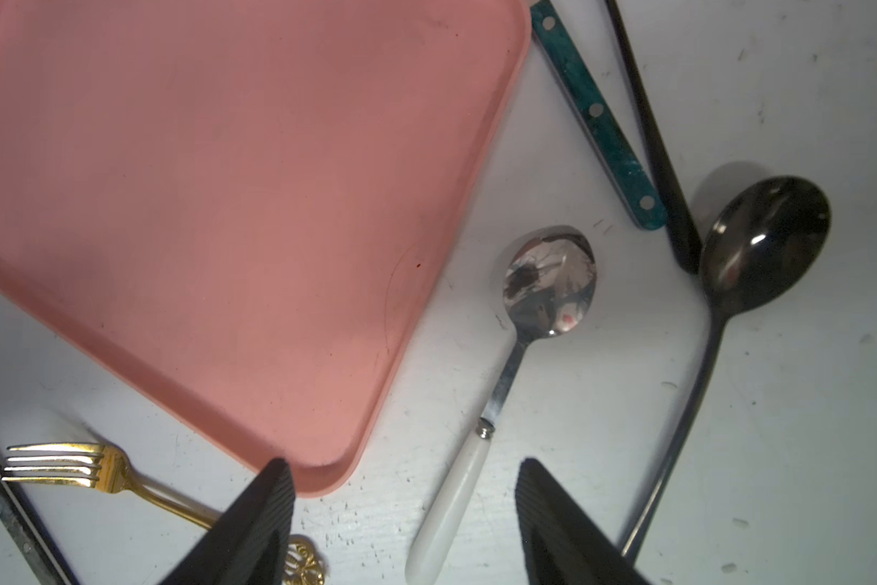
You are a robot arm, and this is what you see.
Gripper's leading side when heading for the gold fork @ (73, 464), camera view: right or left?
Left.
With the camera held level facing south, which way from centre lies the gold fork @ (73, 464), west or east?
East.
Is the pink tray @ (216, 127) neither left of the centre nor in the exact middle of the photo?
No.
